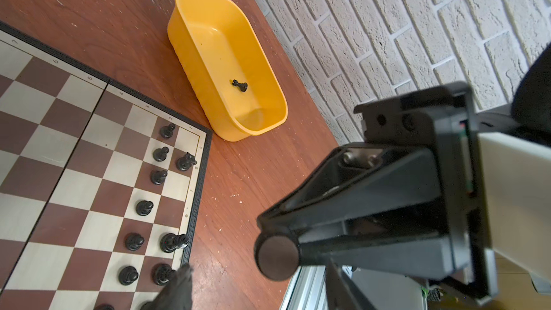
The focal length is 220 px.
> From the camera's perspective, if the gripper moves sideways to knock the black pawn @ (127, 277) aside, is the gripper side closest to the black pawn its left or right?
Left.
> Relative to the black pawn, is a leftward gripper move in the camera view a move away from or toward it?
Toward.
